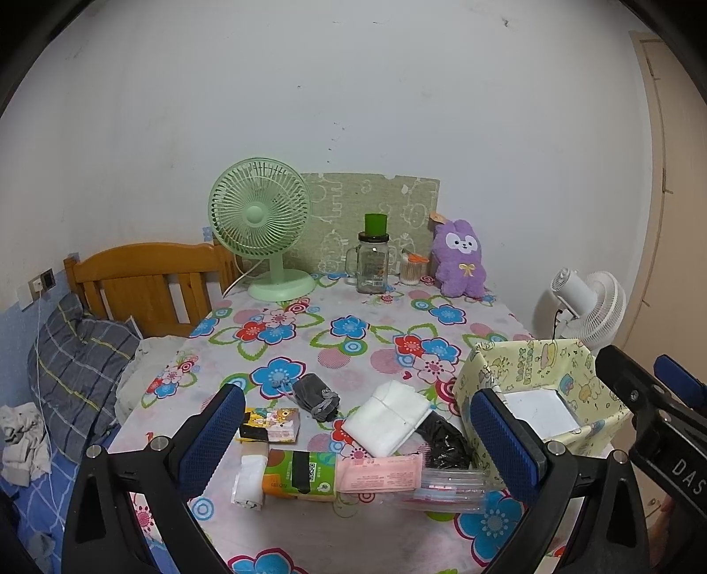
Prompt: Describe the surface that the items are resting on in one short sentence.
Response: They are on a table covered with a white cloth printed with colourful flowers.

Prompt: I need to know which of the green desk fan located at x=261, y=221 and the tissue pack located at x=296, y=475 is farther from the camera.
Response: The green desk fan

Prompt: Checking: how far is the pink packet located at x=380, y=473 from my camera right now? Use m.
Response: Approximately 0.232m

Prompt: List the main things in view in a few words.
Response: Two fans, glass jar, purple plush toy, patterned bin, small packs, dark folded item, black plastic bag

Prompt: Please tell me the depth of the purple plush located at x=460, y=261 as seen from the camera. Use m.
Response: Approximately 0.639m

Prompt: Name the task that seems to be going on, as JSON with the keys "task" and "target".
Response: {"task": "putting small items away", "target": "open patterned bin"}

